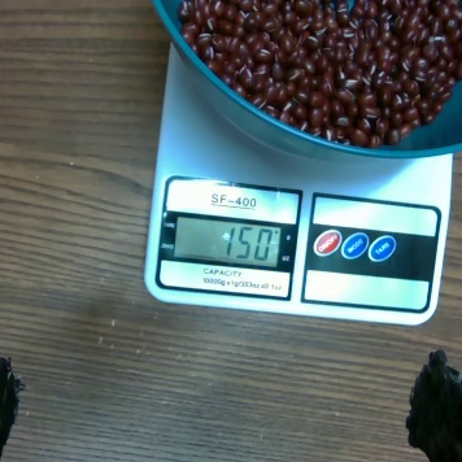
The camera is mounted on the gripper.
Input: what's the forward distance to the display @ x=236, y=240 from the fingertips along the approach axis
Report lengths in cm.
Output: 11.7 cm.
Input: What distance lies between the flat white plastic scale @ x=234, y=143 and the tips of the gripper (cm)?
Output: 13.9 cm.
Input: Could you tell me how far to the left or right the display @ x=236, y=240 is from the fingers (cm)?
Output: Right by 0.8 cm.
